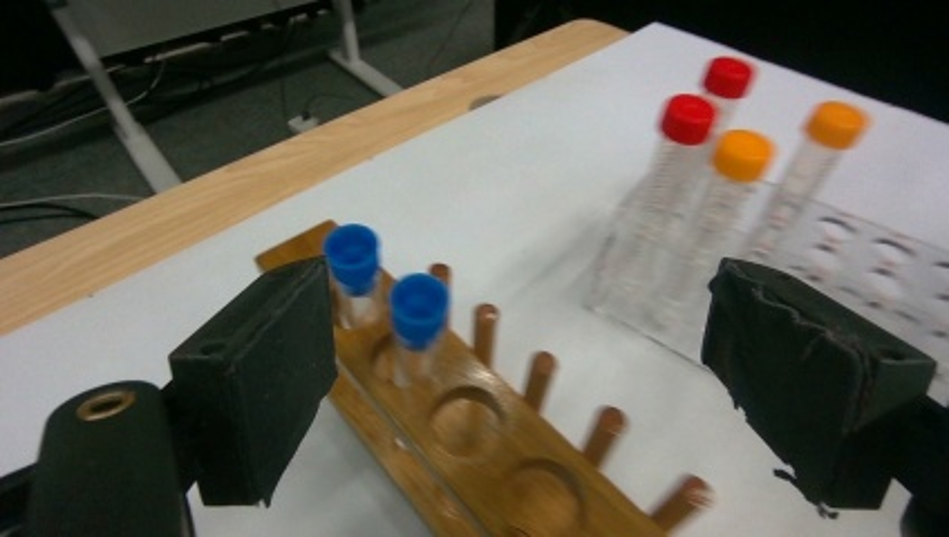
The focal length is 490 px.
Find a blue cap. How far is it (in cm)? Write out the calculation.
Pixel: (419, 291)
Opposite edges: (418, 274), (418, 347)
Span in pixels = 347 - 274 = 73 px
Physical span: about 2.0 cm
Depth = focal length * physical span / span in pixels = 490 * 2.0 / 73 = 13.4 cm
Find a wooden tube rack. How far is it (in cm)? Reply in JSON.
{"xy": [495, 477], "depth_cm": 13.5}
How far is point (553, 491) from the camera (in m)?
0.136
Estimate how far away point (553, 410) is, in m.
0.241
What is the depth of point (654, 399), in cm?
24.6
